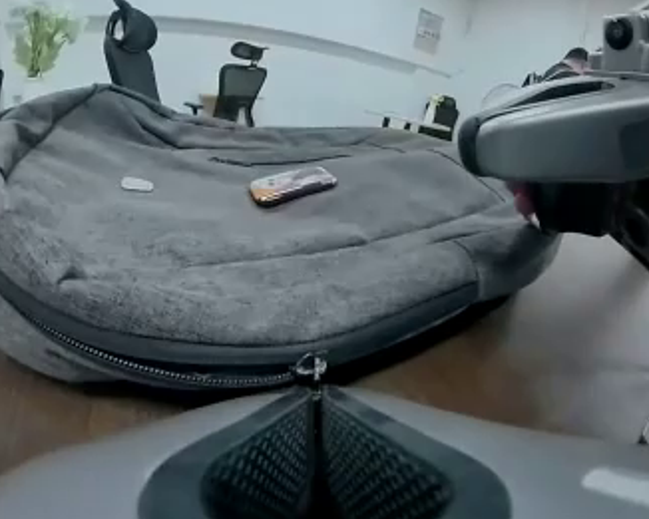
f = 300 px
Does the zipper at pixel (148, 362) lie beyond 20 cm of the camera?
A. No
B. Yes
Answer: A.
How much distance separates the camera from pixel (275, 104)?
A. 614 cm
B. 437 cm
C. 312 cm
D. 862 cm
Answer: C.
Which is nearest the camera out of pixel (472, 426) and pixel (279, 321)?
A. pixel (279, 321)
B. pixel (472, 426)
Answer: B.
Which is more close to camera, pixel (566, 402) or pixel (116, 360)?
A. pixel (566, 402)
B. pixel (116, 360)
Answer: B.
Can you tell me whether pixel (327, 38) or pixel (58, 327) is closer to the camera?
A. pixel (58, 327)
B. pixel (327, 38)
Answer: A.
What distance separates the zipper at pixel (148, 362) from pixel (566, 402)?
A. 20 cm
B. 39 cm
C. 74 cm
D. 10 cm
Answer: A.
